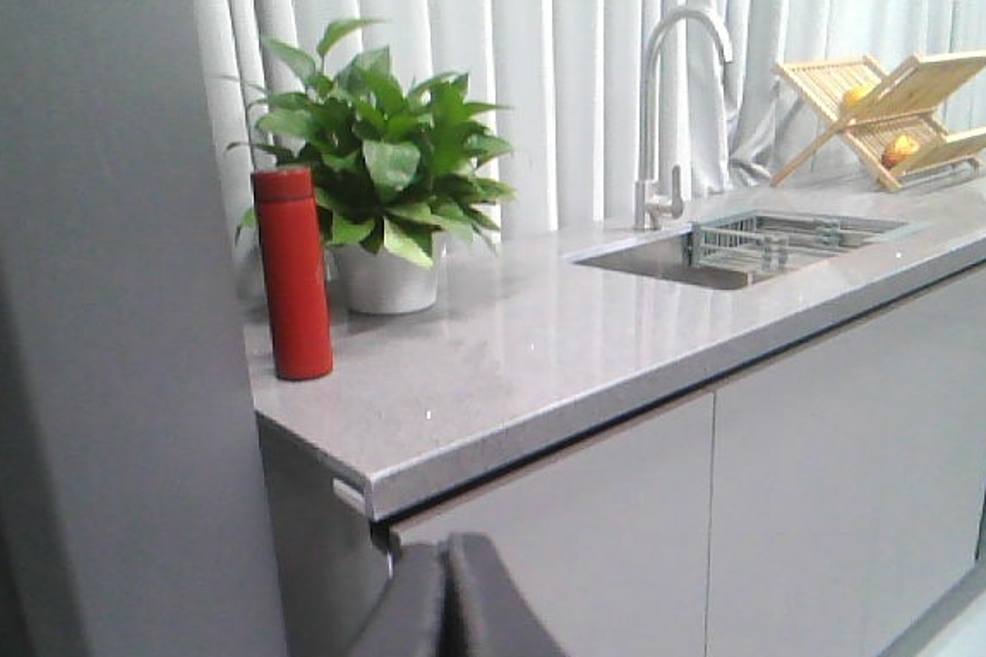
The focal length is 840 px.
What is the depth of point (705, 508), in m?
1.065
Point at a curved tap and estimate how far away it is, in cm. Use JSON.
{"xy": [649, 124], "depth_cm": 174.2}
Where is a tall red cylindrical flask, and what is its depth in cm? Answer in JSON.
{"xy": [294, 273], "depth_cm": 91.3}
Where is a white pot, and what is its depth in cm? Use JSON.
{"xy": [390, 285], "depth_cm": 116.5}
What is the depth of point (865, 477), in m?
1.341
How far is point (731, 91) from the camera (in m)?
1.984
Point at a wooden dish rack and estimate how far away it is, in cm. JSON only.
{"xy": [895, 107], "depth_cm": 193.2}
